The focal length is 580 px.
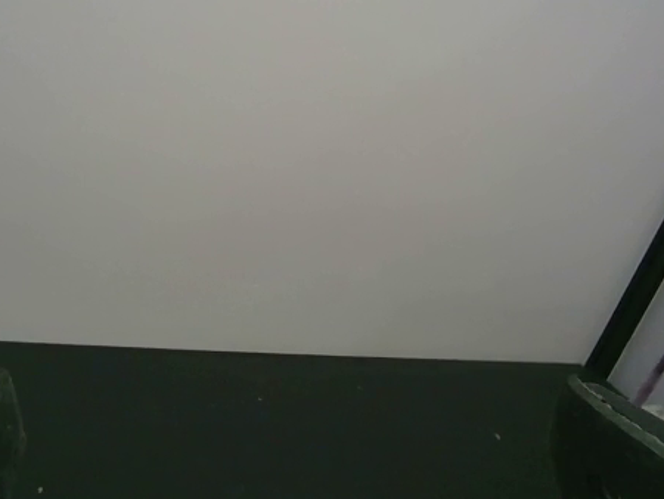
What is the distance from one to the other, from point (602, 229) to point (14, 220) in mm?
800

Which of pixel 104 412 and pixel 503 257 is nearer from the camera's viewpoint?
pixel 104 412

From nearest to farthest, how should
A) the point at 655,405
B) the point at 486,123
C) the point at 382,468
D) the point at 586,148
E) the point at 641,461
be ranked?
the point at 641,461 < the point at 382,468 < the point at 486,123 < the point at 586,148 < the point at 655,405

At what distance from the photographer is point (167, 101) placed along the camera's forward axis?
22.53 inches

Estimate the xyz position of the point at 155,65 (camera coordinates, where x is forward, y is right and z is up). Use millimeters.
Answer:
(551, -174, 181)

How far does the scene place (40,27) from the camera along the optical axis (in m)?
0.497

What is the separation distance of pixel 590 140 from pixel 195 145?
1.748 feet

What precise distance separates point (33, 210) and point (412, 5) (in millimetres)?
457

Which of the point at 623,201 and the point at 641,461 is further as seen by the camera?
the point at 623,201

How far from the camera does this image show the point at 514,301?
903mm

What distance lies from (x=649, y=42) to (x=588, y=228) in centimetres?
26.8

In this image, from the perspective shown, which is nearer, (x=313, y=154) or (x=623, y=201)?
(x=313, y=154)

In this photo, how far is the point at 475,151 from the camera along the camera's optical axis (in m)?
0.742

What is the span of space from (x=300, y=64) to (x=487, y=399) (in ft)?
1.647

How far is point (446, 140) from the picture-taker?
2.355 feet

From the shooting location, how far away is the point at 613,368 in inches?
40.25

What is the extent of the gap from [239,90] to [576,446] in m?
0.555

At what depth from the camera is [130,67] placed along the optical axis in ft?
1.783

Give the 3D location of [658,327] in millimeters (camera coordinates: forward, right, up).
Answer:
(960, 512, -120)

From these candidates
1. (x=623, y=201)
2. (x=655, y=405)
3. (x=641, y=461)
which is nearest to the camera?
(x=641, y=461)

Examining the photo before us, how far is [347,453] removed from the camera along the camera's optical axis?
0.621 meters

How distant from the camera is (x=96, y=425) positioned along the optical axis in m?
0.543

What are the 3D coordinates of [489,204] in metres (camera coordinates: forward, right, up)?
(0.792, 0.208, 0.061)
